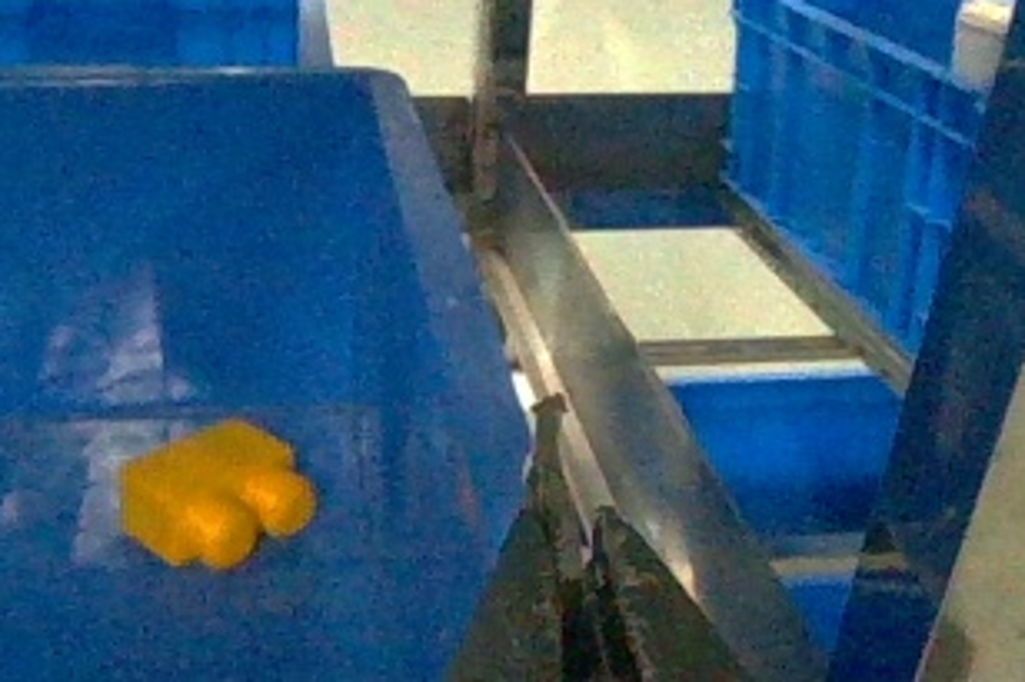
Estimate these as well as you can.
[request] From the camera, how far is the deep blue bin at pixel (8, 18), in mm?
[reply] 1007 mm, roughly.
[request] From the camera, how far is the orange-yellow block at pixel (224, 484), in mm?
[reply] 546 mm, roughly.
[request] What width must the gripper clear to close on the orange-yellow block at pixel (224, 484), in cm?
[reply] Around 7.3 cm across.
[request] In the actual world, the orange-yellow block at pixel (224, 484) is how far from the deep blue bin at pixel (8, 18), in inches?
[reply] That's roughly 23.2 in.
